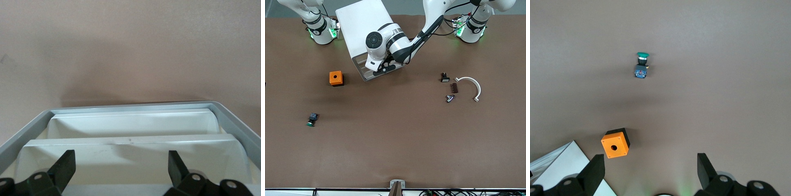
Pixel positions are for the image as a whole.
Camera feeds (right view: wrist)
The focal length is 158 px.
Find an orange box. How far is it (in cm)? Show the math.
Position in the image: (614, 143)
Edge pixels: (612, 130), (619, 157)
Size in the image = sqrt((619 - 612)^2 + (157 - 130)^2) = 28 px
True size: about 9.9 cm
Distance from the camera = focal length * true size / size in the image = 158 * 9.9 / 28 = 55.9 cm
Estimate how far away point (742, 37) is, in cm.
49.1
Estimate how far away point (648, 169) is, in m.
0.66
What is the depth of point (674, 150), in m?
0.62
